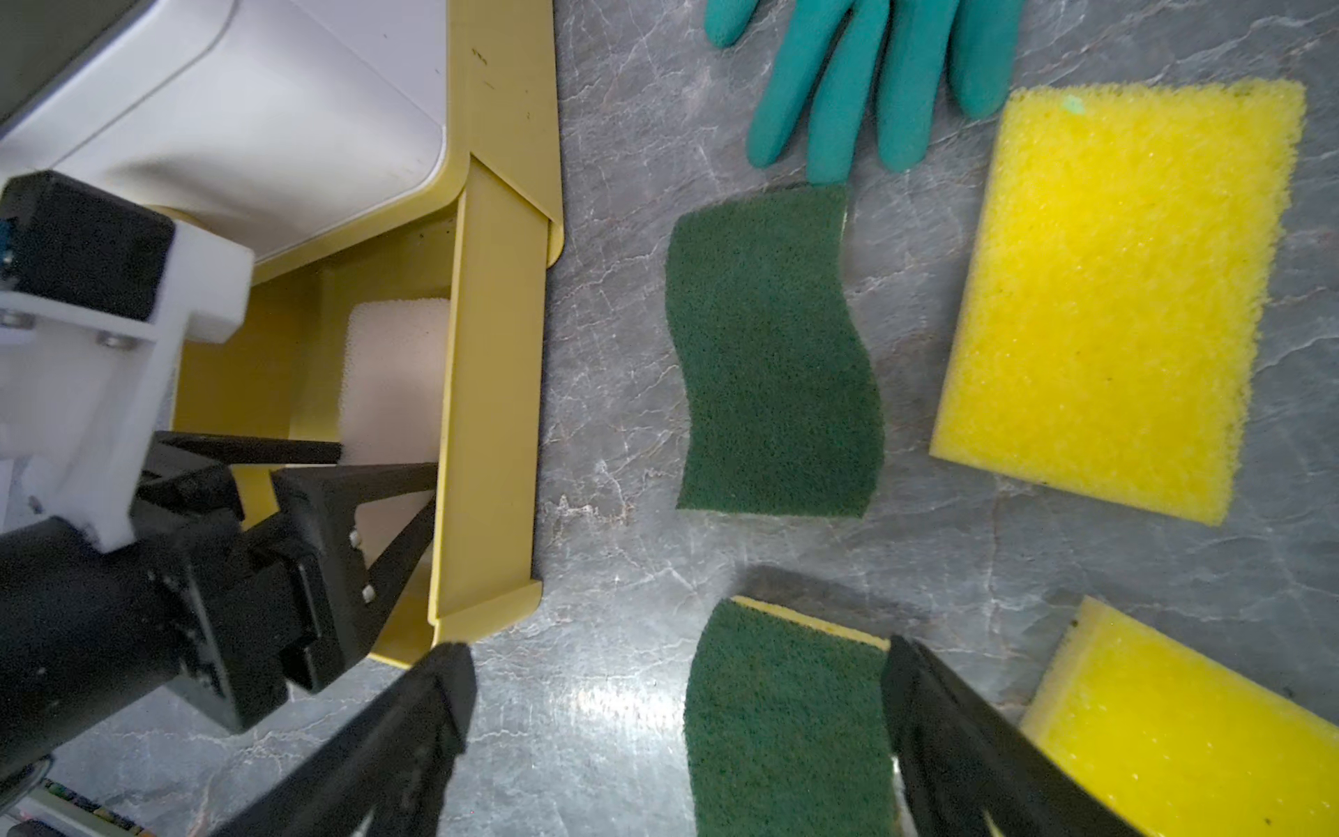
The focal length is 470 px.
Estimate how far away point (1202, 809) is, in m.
0.12
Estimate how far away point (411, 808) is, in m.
0.08
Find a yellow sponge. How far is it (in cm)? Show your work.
Location: (1137, 196)
Edges: (1077, 492), (1161, 88)
Apparent size = sqrt((1161 - 1077)^2 + (492 - 88)^2) = 413 px
Actual size: about 11.6 cm
Depth = focal length * actual size / apparent size = 470 * 11.6 / 413 = 13.2 cm
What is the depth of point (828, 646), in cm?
15.3
